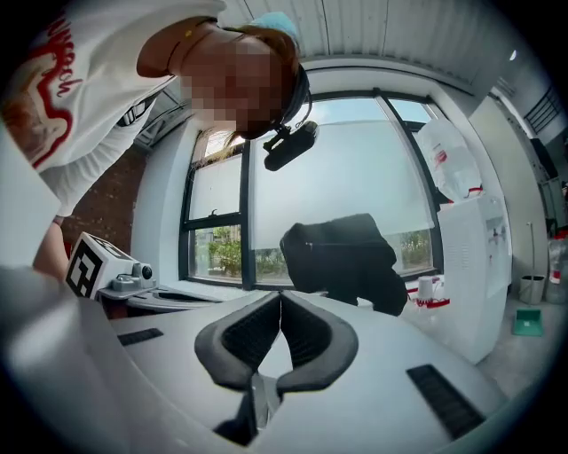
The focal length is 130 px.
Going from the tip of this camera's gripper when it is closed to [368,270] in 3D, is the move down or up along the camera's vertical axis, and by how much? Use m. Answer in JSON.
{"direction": "down", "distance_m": 0.123}

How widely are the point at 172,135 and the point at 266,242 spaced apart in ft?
7.700

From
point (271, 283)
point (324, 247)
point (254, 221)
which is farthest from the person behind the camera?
point (254, 221)

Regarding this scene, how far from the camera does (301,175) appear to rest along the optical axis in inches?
48.62

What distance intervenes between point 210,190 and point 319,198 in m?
1.258

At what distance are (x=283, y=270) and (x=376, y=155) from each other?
4.668ft

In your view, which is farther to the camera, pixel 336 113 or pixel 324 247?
pixel 336 113

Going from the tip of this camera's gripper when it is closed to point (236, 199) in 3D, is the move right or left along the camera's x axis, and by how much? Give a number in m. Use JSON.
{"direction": "left", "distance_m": 0.475}

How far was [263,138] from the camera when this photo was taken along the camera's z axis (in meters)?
1.459

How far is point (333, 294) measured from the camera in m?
0.469

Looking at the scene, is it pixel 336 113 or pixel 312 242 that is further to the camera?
pixel 336 113

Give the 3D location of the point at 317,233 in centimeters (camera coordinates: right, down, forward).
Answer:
(16.0, 4.8, 59.9)

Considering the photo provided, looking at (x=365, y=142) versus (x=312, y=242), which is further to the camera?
(x=365, y=142)

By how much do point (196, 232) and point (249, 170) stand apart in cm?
98.4

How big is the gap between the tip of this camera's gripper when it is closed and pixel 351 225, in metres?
0.523

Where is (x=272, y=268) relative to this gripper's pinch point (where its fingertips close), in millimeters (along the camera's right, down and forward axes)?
(-86, 350, 1046)

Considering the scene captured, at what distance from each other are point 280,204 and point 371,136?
1.225 meters

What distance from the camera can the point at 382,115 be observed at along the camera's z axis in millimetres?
1145

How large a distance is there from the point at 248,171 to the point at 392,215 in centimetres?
142.3

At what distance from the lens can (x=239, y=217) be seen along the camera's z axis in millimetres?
1244

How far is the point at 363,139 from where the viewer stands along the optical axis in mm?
1133

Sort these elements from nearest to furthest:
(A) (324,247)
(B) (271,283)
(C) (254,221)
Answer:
(A) (324,247), (B) (271,283), (C) (254,221)

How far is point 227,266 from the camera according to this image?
126.3 cm

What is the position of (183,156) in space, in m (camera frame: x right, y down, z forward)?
(-1.402, -0.945, 1.514)

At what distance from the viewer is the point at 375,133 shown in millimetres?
1108

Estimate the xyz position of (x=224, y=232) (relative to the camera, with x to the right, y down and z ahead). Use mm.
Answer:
(-620, 102, 1348)

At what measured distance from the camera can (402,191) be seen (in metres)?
0.958
